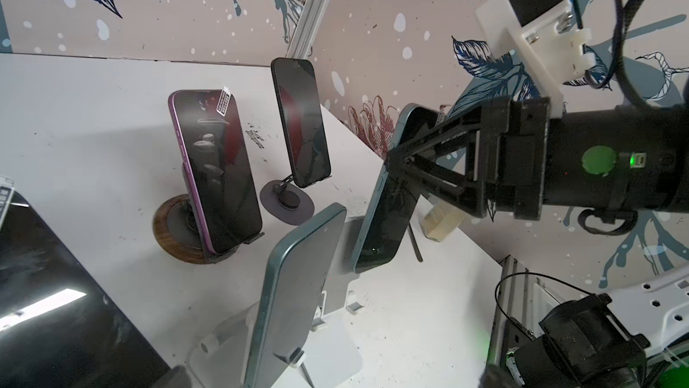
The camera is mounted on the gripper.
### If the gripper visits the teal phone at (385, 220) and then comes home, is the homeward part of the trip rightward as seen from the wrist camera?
no

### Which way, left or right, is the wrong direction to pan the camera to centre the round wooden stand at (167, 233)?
right

